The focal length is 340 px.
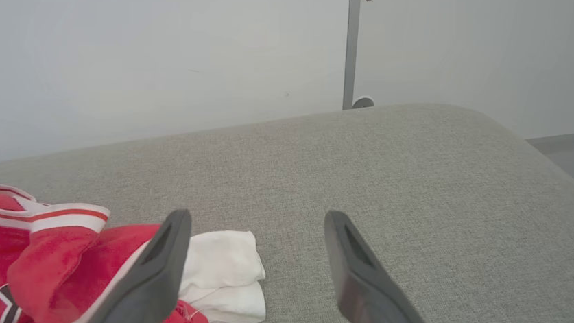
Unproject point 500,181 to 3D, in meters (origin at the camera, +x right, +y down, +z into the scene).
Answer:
(0.187, 0.018, 0.315)

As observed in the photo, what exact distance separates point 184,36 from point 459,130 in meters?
0.387

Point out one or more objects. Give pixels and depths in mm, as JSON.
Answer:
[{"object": "thin dark post", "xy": [353, 10], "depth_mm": 557}, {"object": "pale wall", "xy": [88, 18], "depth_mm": 451}]

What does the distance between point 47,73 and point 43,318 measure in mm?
472

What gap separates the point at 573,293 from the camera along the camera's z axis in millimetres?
225

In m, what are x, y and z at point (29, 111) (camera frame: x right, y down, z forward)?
(-0.413, -0.081, 0.506)

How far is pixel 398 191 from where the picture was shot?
0.302 meters

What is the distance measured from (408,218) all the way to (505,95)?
2.145 ft

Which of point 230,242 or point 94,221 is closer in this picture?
point 94,221

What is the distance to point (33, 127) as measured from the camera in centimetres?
52.3

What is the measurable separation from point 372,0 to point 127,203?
0.522 meters

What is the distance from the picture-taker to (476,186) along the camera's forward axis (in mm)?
310

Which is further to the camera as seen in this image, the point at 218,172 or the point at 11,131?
the point at 11,131

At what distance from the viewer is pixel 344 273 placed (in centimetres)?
8.7

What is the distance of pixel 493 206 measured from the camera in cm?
28.9

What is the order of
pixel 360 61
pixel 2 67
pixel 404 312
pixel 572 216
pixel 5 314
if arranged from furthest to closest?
pixel 360 61
pixel 2 67
pixel 572 216
pixel 5 314
pixel 404 312

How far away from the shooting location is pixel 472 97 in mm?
763

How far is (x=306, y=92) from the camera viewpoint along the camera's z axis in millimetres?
583
